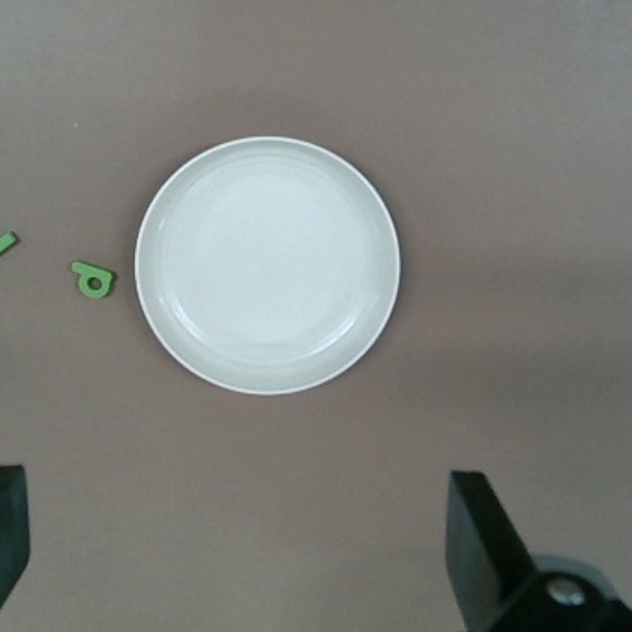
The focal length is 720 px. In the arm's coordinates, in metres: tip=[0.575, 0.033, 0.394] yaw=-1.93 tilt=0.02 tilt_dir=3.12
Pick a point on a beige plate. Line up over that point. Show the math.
Beige plate: at (267, 267)
Spot straight below the gripper: (268, 235)
Gap right in the image ≈ -0.001 m
Gap up in the image ≈ -0.025 m
Image right, in the arm's axes = (cos(yaw), sin(yaw)) = (cos(-1.93), sin(-1.93)) = (-0.352, -0.936)
Image up, in the arm's axes = (-sin(yaw), cos(yaw)) = (0.936, -0.352)
Move = gap right · image right + gap up · image up = -0.001 · (-0.352, -0.936) + (-0.025) · (0.936, -0.352) = (-0.023, 0.010) m
New position = tip + move = (0.575, 0.033) + (-0.023, 0.010) = (0.552, 0.043) m
Distance to move = √((-0.023)² + 0.010²) = 0.025 m
Already lined up (within 0.02 m)? 0.025 ≥ 0.02, so no
